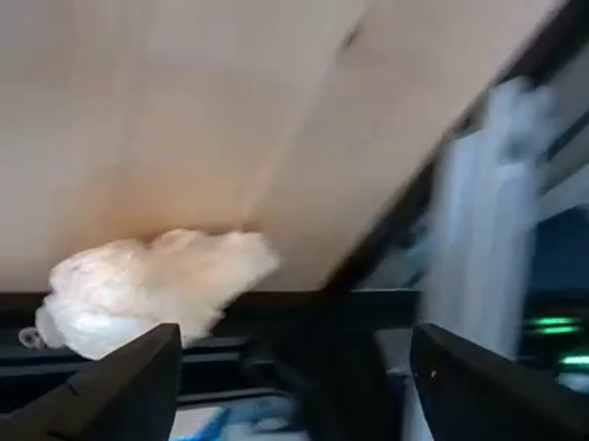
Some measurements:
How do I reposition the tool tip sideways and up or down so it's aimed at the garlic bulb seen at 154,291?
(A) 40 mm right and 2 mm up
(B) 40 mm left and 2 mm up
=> B
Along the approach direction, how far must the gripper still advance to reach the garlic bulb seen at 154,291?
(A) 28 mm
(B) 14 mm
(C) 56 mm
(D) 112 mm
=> A
